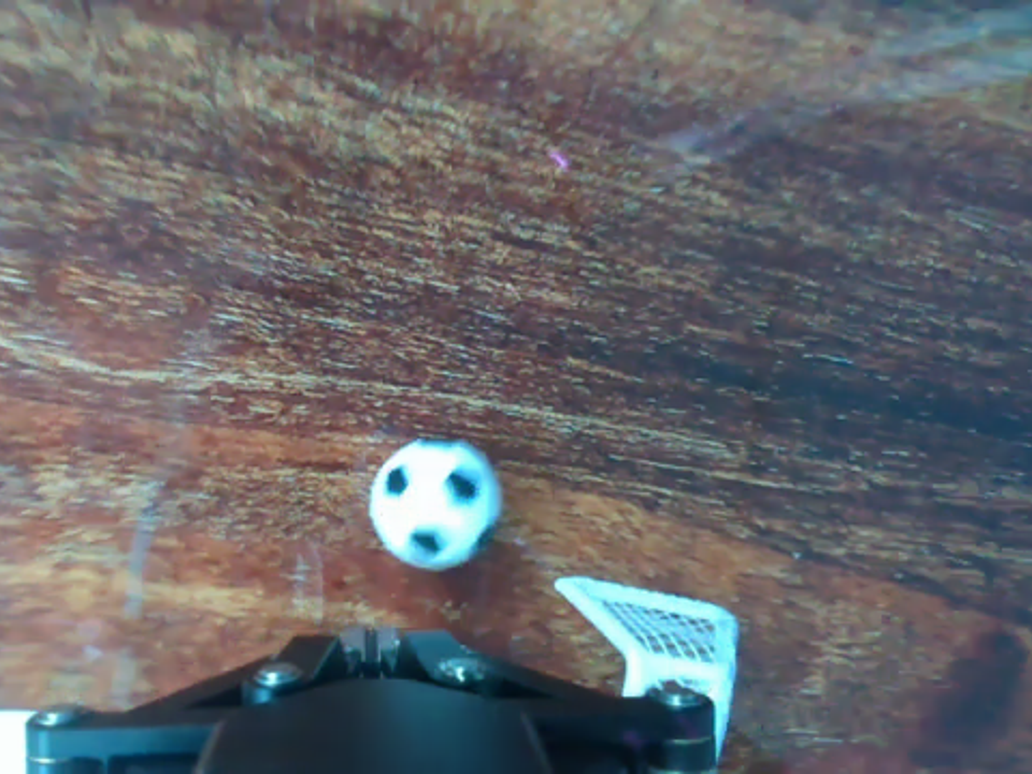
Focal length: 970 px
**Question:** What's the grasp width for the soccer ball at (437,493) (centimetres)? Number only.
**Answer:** 3.7

